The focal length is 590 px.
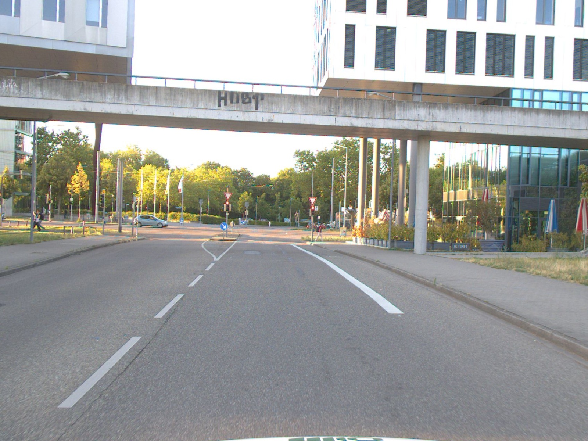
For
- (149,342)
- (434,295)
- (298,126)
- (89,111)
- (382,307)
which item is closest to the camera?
(149,342)

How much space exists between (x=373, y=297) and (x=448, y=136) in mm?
19700

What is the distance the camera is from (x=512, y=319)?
29.8 feet

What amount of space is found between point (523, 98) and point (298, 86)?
10.7 metres

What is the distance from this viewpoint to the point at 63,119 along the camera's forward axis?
29.1 metres

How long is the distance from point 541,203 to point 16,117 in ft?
105

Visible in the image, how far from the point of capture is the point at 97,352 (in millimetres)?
6714

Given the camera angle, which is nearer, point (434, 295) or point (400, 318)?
point (400, 318)

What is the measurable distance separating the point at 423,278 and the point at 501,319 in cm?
590

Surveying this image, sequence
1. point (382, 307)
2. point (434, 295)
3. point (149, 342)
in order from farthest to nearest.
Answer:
point (434, 295) → point (382, 307) → point (149, 342)

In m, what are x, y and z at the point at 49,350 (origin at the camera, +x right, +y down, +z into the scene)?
(-2.80, 1.42, 6.85)

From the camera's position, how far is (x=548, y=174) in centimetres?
4410

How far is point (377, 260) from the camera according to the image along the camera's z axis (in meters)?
21.4

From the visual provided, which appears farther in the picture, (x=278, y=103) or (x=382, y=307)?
(x=278, y=103)

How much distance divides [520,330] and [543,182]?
132ft

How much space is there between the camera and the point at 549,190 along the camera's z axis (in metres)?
39.7

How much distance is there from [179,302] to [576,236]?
88.8ft

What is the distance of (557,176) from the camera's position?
42.9 meters

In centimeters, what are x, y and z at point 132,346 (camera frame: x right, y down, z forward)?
(-191, 143, 707)

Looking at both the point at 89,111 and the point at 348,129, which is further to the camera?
the point at 348,129

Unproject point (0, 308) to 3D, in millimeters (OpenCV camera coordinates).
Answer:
(-4927, 1401, 10061)

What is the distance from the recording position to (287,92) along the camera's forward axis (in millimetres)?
26897

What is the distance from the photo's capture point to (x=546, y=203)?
3954 centimetres
